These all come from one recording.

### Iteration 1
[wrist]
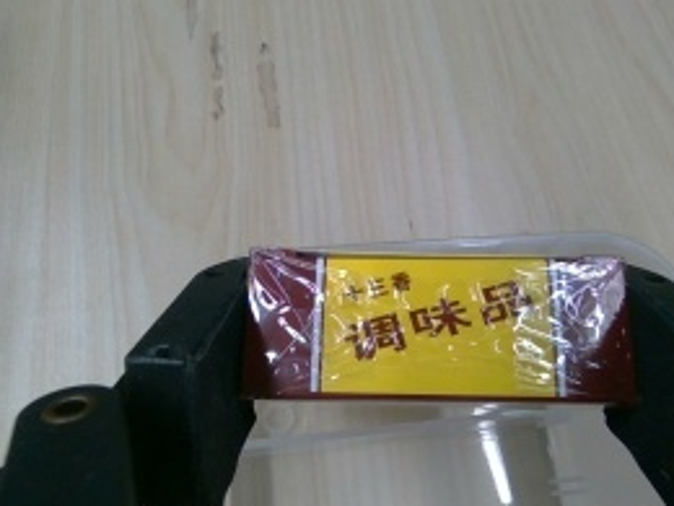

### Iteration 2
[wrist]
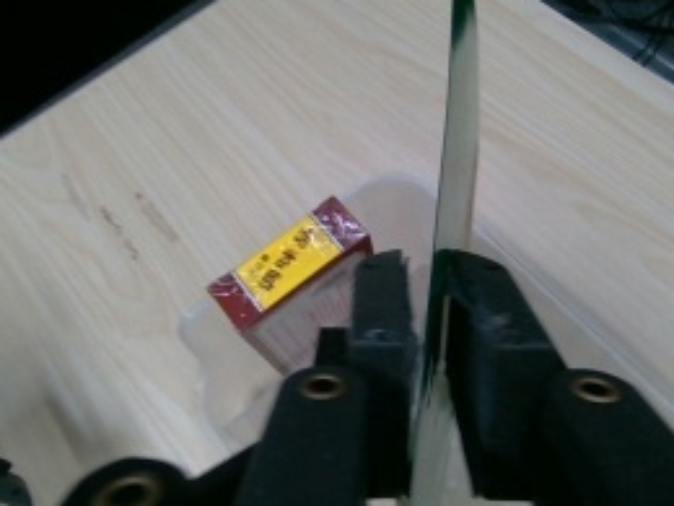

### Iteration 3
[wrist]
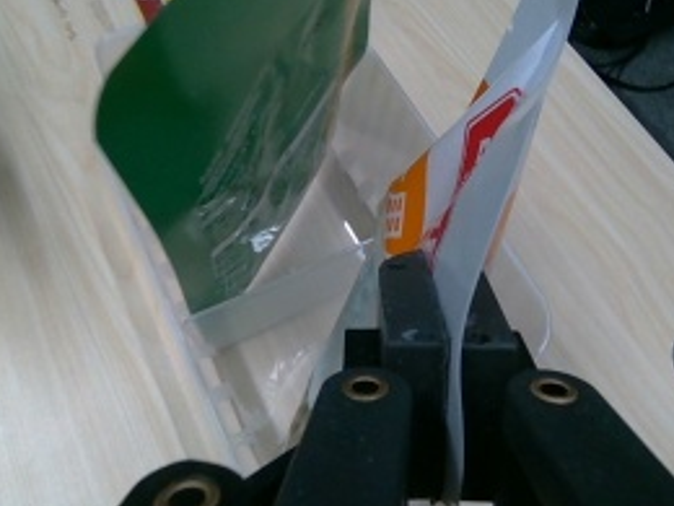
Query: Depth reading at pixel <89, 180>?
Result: 35.2 centimetres.
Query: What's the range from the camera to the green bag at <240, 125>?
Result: 15.7 centimetres.
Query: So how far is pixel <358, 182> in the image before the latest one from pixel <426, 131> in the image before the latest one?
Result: 5.9 centimetres.
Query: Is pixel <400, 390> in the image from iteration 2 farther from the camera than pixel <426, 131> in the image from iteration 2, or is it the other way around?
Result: Pixel <426, 131> in the image from iteration 2.
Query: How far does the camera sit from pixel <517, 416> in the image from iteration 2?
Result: 7.1 centimetres.
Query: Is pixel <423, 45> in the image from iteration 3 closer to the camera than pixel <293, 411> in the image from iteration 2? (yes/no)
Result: No.
